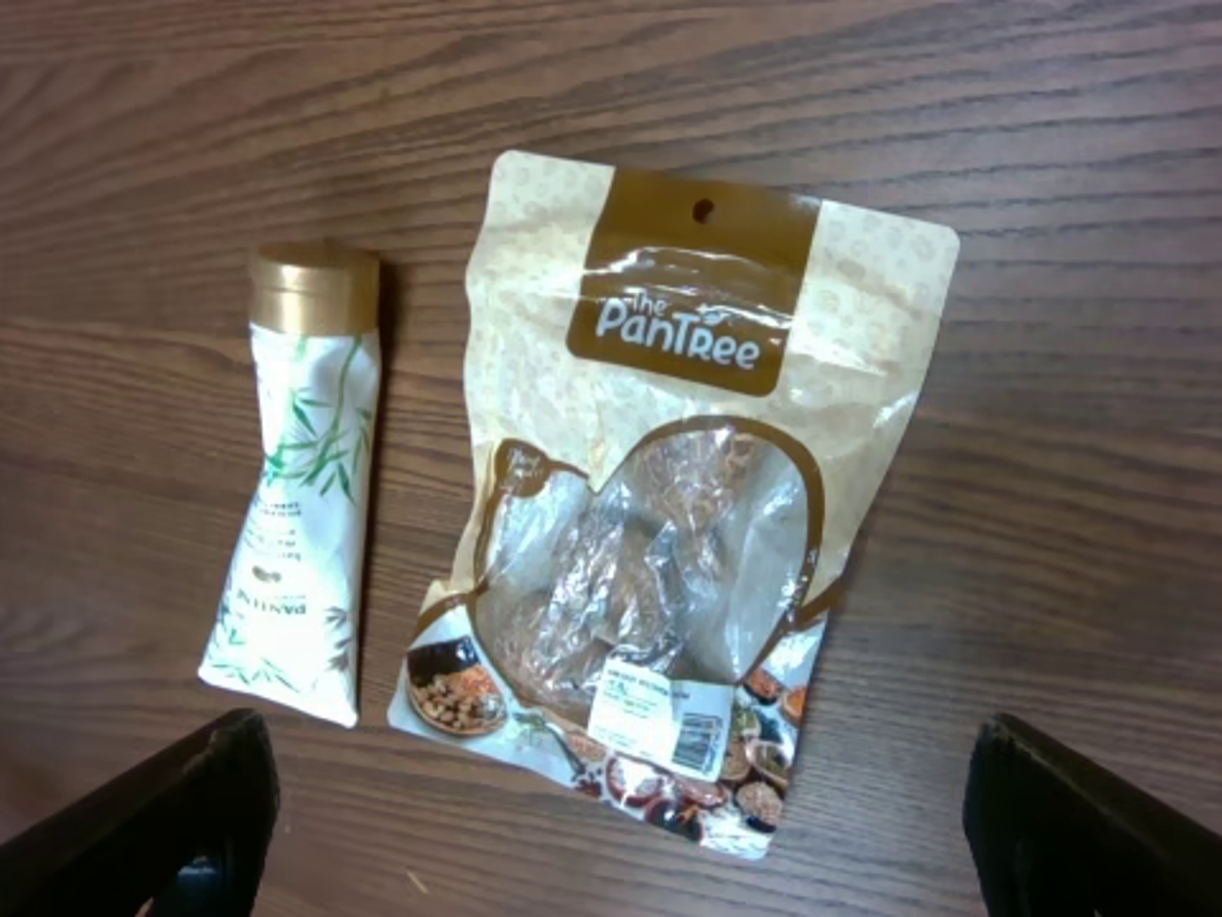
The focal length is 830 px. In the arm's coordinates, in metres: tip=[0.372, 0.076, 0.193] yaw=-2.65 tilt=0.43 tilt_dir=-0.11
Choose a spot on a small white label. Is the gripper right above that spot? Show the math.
Small white label: pixel (660, 722)
Where the gripper would land: (827, 462)
Offset right in the picture ≈ -0.051 m
Offset up in the picture ≈ -0.095 m
Picture right, in the arm's axes = (cos(yaw), sin(yaw)) = (cos(-2.65), sin(-2.65)) = (-0.882, -0.472)
Picture up, in the arm's axes = (-sin(yaw), cos(yaw)) = (0.472, -0.882)
Move = offset right × picture right + offset up × picture up = -0.051 × (-0.882, -0.472) + (-0.095) × (0.472, -0.882) = (0.000, 0.108) m
Goal = tip + move = (0.372, 0.076) + (0.000, 0.108) = (0.372, 0.184) m
Distance to move = √(0.000² + 0.108²) = 0.108 m
Lined up (within 0.02 m)? 0.108 ≥ 0.02, so no
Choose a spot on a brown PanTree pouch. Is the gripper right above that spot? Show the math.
Brown PanTree pouch: pixel (706, 314)
Where the gripper would land: (827, 462)
Offset right in the picture ≈ -0.039 m
Offset up in the picture ≈ 0.047 m
Picture right, in the arm's axes = (cos(yaw), sin(yaw)) = (cos(-2.65), sin(-2.65)) = (-0.882, -0.472)
Picture up, in the arm's axes = (-sin(yaw), cos(yaw)) = (0.472, -0.882)
Move = offset right × picture right + offset up × picture up = -0.039 × (-0.882, -0.472) + 0.047 × (0.472, -0.882) = (0.057, -0.023) m
Goal = tip + move = (0.372, 0.076) + (0.057, -0.023) = (0.429, 0.053) m
Distance to move = √(0.057² + (-0.023)²) = 0.061 m
Lined up (within 0.02 m)? 0.061 ≥ 0.02, so no
